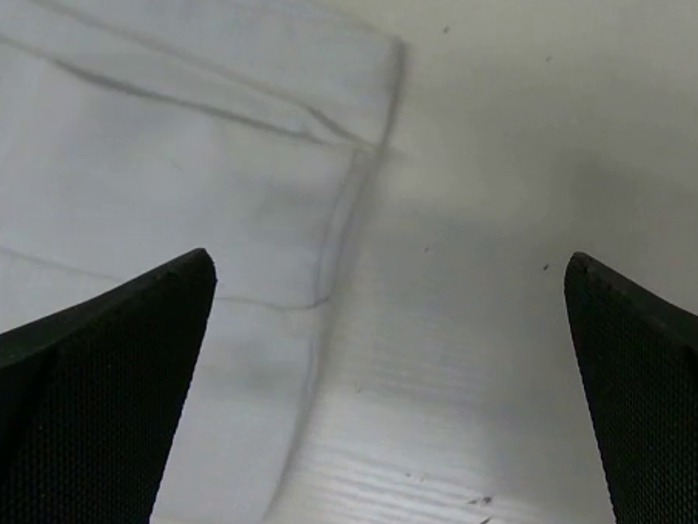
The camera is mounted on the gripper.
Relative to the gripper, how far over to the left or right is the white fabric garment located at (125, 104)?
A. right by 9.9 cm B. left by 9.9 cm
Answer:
B. left by 9.9 cm
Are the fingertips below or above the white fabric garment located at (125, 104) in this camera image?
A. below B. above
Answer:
A. below
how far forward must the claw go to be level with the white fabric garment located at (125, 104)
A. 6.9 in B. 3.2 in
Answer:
B. 3.2 in
